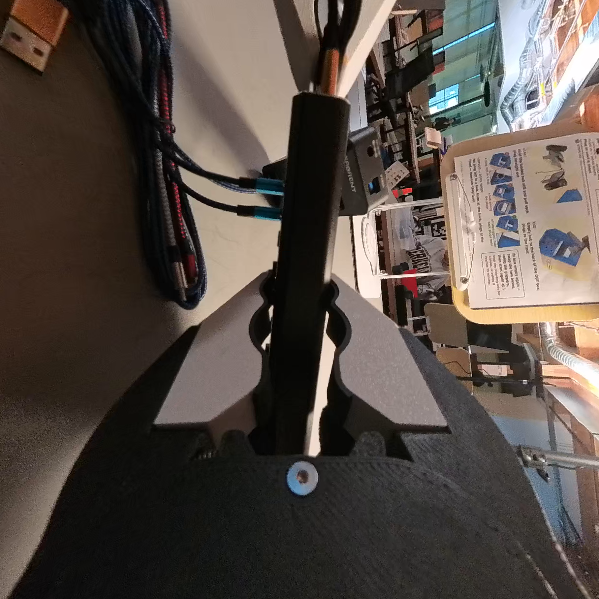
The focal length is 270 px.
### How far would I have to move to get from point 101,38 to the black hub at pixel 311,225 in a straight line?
around 12.7 cm

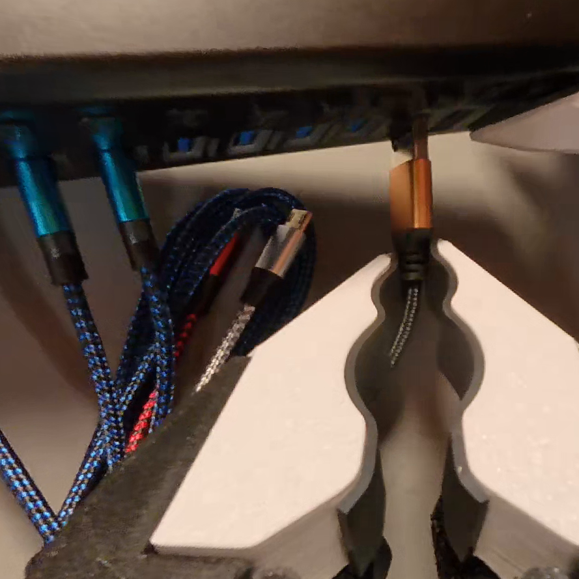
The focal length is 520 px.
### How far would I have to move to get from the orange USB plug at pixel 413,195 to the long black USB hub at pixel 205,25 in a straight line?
around 5.7 cm

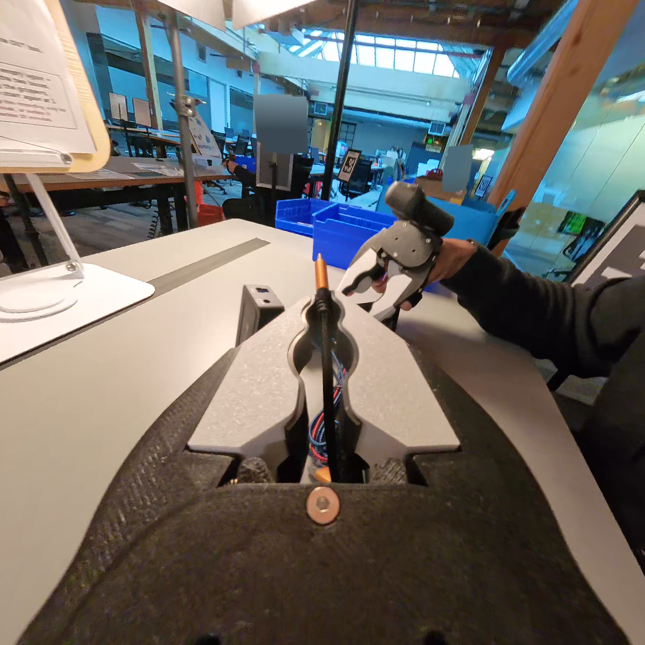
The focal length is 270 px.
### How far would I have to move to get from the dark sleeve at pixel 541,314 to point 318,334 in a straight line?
around 42.4 cm

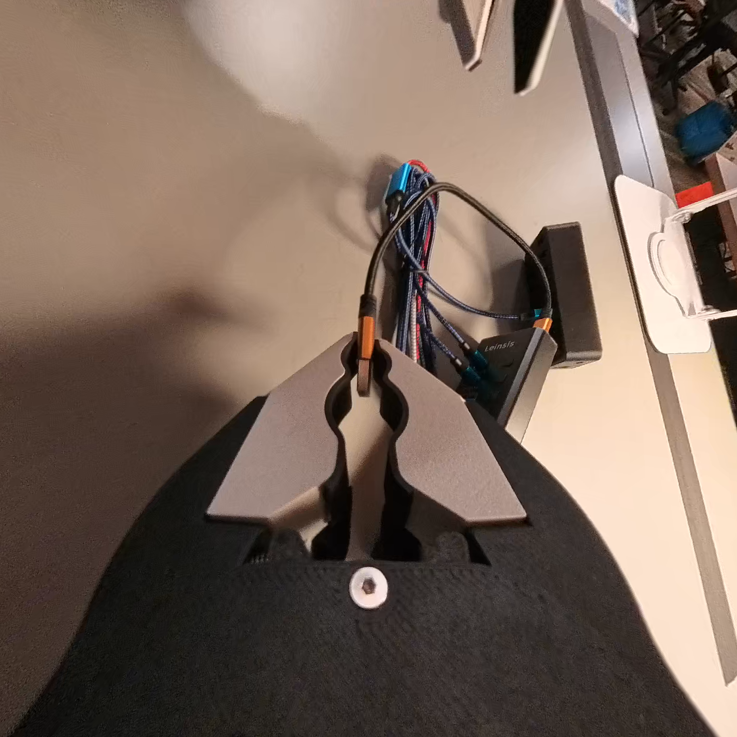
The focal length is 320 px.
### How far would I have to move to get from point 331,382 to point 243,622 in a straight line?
around 6.6 cm

